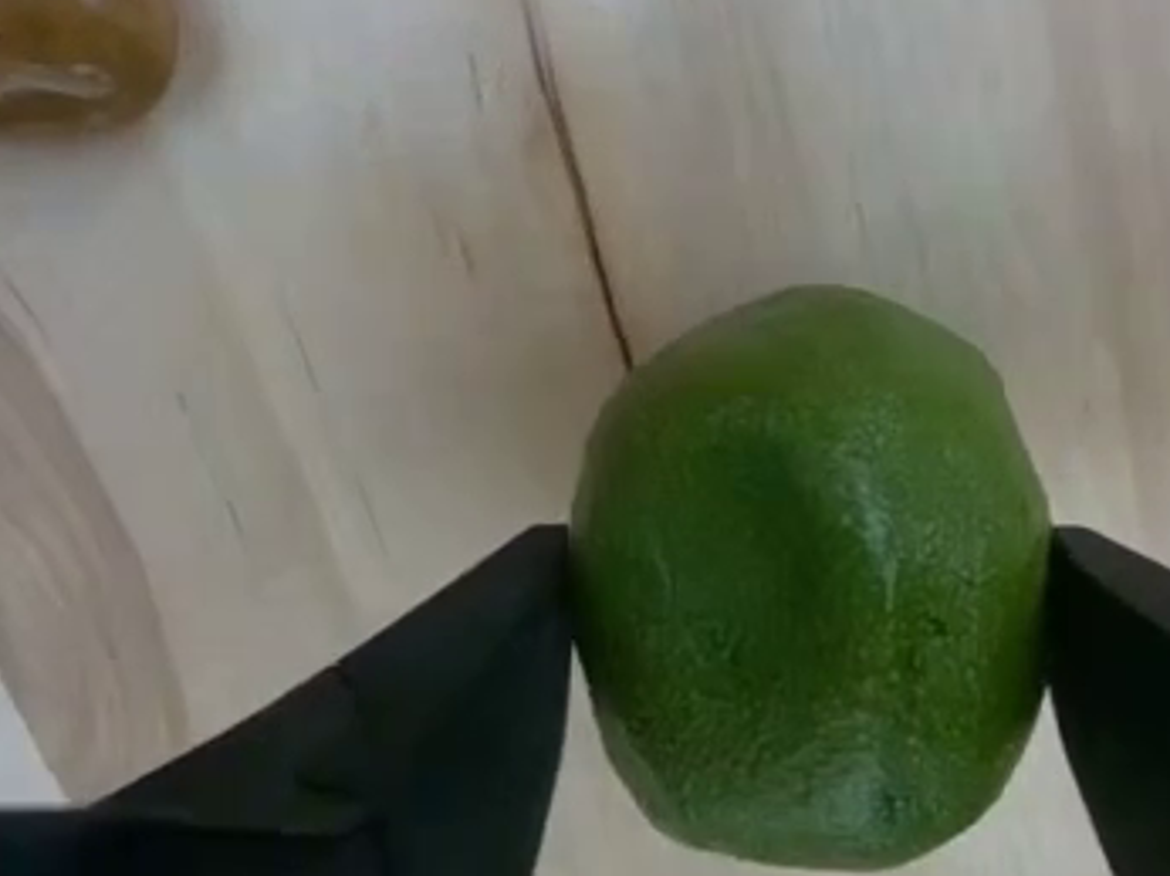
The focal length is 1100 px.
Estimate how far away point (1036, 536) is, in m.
0.096
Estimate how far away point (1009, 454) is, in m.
0.096
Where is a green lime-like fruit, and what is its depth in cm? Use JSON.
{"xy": [813, 509], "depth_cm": 8.6}
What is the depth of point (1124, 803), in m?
0.092
